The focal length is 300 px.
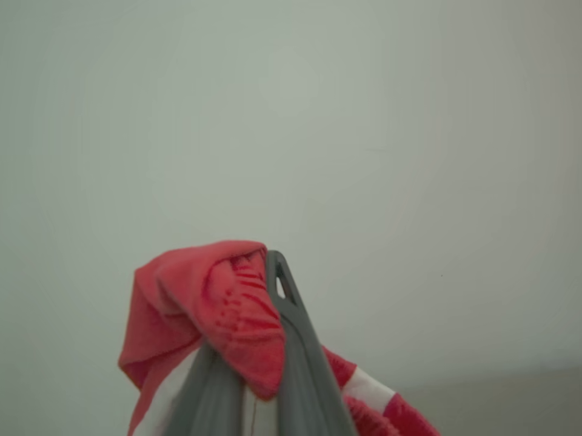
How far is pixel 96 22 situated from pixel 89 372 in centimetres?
74.2

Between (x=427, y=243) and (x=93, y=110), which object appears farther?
(x=427, y=243)

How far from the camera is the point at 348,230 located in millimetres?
680

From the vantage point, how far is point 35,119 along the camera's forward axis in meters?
0.57

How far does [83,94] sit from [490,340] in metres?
1.09

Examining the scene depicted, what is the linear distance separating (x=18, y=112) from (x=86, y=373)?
57.1 cm

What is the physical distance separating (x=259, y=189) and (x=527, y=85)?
69.4 cm

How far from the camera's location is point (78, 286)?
1.881 ft

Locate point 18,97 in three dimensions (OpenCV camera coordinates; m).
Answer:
(-0.560, -0.251, 0.561)

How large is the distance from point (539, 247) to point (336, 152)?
0.58 metres

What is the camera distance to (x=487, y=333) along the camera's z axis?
2.419ft

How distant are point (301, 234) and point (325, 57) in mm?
390

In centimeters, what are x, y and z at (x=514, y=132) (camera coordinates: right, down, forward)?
(53.1, -20.3, 74.5)

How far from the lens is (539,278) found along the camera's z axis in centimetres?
76.4

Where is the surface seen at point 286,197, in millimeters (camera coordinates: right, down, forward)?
(-13, -44, 658)

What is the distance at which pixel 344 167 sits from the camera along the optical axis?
0.68m

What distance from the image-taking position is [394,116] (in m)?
0.70

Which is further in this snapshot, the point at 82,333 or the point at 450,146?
the point at 450,146

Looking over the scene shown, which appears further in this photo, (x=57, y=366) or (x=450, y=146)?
(x=450, y=146)

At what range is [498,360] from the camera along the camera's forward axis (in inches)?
29.16

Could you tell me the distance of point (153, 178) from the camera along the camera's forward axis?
1.997ft
